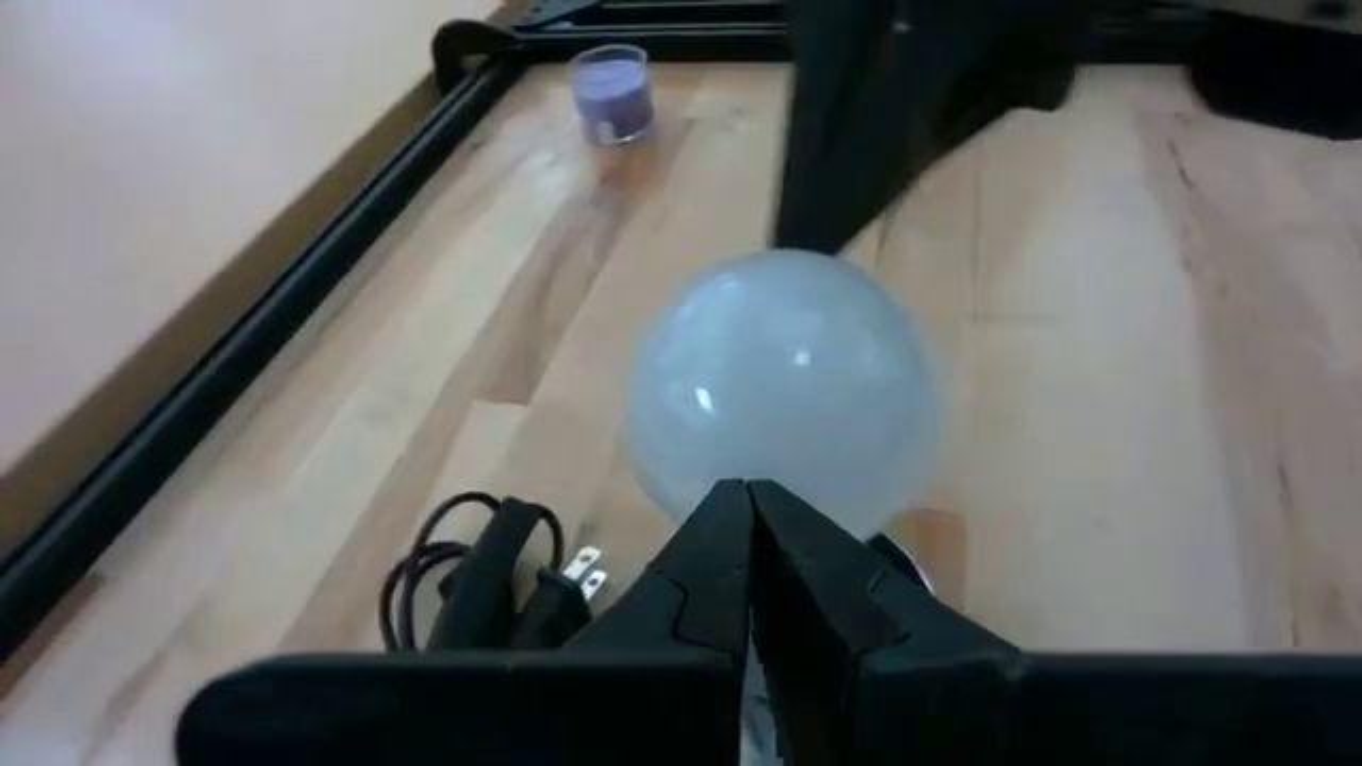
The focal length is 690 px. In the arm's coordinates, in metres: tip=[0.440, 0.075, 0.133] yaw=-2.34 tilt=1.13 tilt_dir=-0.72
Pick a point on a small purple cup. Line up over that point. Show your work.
Small purple cup: pixel (613, 90)
Where the gripper would land: below the image
Error right in the image ≈ -0.065 m
Error up in the image ≈ 0.368 m
Image right, in the arm's axes = (cos(yaw), sin(yaw)) = (cos(-2.34), sin(-2.34)) = (-0.696, -0.718)
Image up, in the arm's axes = (-sin(yaw), cos(yaw)) = (0.718, -0.696)
Move = error right × image right + error up × image up = -0.065 × (-0.696, -0.718) + 0.368 × (0.718, -0.696) = (0.309, -0.209) m
Goal = tip + move = (0.440, 0.075) + (0.309, -0.209) = (0.749, -0.134) m
Distance to move = √(0.309² + (-0.209)²) = 0.373 m
Lined up already (within 0.02 m)? 0.373 ≥ 0.02, so no
